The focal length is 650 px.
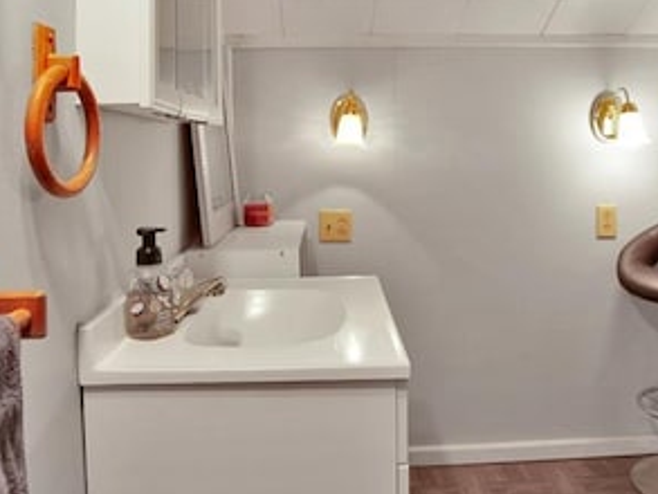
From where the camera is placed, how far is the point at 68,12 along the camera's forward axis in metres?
1.05

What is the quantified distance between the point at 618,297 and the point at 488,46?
3.65 feet

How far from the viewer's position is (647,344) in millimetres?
2626

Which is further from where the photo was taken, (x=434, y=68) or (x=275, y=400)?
(x=434, y=68)

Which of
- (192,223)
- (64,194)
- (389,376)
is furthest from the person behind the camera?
(192,223)

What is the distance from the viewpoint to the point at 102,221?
49.1 inches

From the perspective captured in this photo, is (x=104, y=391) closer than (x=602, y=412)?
Yes

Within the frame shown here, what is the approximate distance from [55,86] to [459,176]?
6.12 feet

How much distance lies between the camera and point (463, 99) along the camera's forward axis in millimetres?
2466

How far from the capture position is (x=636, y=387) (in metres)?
2.65

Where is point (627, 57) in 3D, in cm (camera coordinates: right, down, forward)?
(116, -74, 247)

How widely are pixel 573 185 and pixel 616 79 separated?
44 cm

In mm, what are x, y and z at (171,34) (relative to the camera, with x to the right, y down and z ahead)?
(-310, -423, 1262)

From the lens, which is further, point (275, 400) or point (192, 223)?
point (192, 223)

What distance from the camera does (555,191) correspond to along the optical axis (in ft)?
8.29

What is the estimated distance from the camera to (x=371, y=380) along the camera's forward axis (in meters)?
1.14

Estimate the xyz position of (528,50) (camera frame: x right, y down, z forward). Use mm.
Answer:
(770, -762, 2443)

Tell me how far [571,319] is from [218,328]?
1.58m

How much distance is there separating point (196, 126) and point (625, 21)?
5.32 ft

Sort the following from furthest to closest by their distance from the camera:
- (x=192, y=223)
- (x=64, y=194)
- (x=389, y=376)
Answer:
(x=192, y=223)
(x=389, y=376)
(x=64, y=194)

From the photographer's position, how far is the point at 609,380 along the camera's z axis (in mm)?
2644

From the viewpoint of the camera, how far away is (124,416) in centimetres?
116

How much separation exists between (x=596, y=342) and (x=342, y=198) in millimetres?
1151
